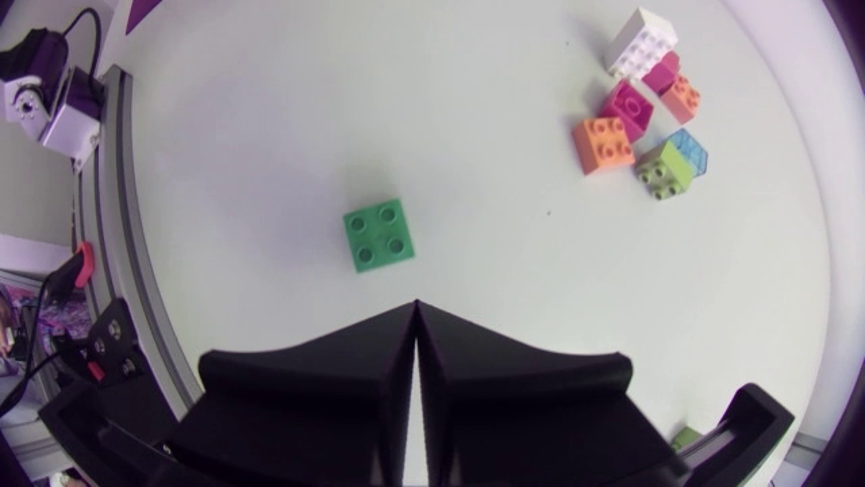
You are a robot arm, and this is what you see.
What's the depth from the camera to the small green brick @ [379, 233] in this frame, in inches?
6.1 inches
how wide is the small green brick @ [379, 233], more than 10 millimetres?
Yes
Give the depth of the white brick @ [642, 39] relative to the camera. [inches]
5.4 inches
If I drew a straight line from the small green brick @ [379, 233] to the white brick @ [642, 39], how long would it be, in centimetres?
21.4 centimetres
